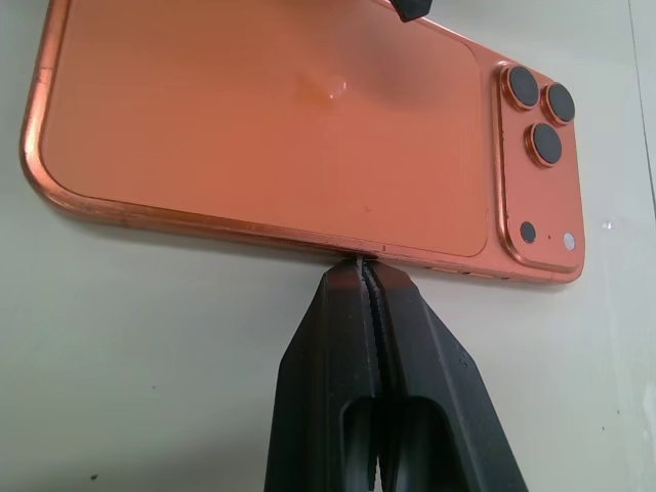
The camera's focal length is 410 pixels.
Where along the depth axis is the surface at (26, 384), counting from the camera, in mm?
around 73 mm
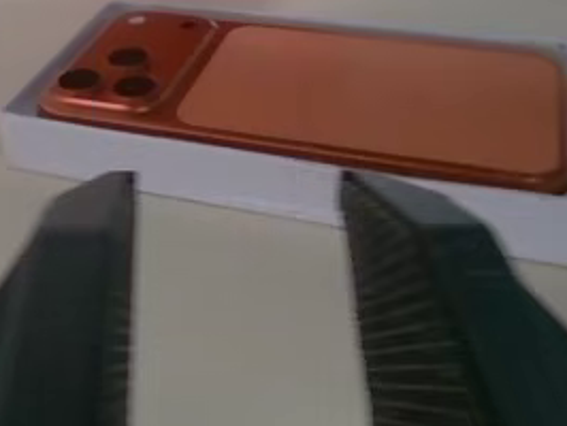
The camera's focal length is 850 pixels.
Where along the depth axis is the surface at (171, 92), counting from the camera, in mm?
around 270 mm
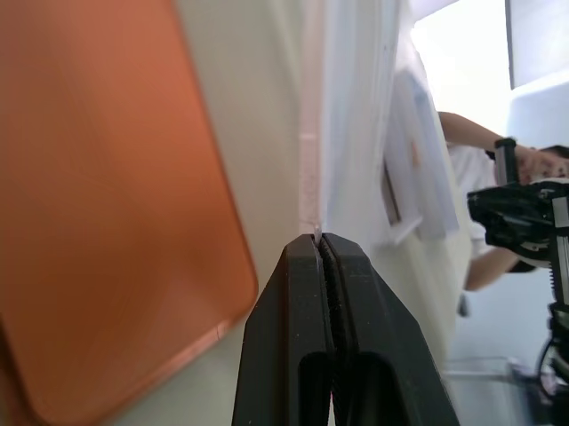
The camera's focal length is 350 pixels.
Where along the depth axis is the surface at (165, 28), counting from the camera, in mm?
around 123 mm
